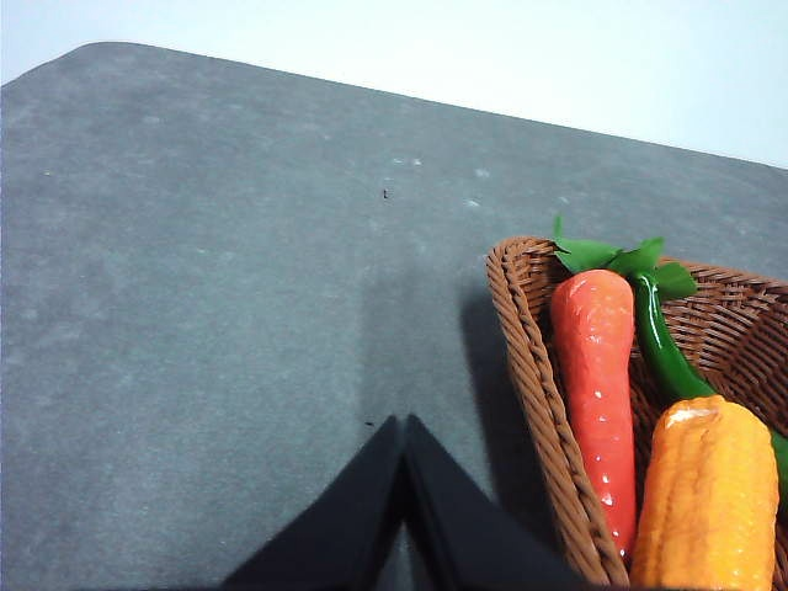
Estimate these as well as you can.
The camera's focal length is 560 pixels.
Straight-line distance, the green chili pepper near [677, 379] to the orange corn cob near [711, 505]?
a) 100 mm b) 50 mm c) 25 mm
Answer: a
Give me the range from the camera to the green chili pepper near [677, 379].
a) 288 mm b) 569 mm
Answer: a
